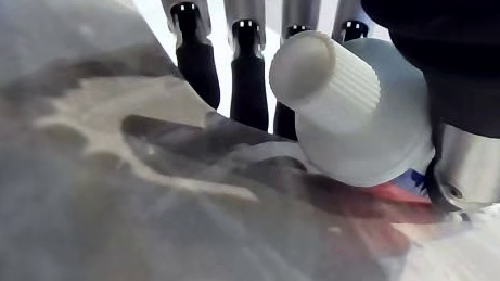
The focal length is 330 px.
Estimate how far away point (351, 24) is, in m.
0.154
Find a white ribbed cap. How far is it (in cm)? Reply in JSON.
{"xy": [335, 97], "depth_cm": 9.0}
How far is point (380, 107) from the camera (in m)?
0.095
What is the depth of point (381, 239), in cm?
17.2
